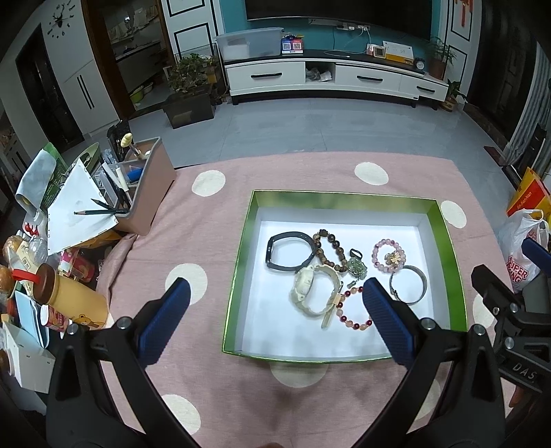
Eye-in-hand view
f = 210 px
distance camera the surface at x=352, y=54
I need it in m.
Answer:
1.30
Kindly provide the distance between the surface at x=430, y=148 and the surface at x=135, y=87. I need it in m.
Answer:
3.41
which one closer to camera, the surface at x=120, y=100 or the surface at x=299, y=293?
Answer:
surface at x=299, y=293
Is the surface at x=430, y=148 nearer to the point the photo was taken from than the surface at x=229, y=100? Yes or no?
Answer:
yes
which is nearer, the surface at x=430, y=287 or the surface at x=135, y=87
Answer:
surface at x=430, y=287
I'm wondering how far the surface at x=299, y=293 is from the surface at x=352, y=54. I need it in m.
Answer:
1.92
In three-dimensional space, how far apart are the surface at x=430, y=287 and the surface at x=229, y=100? I need it in m.
Answer:
1.88
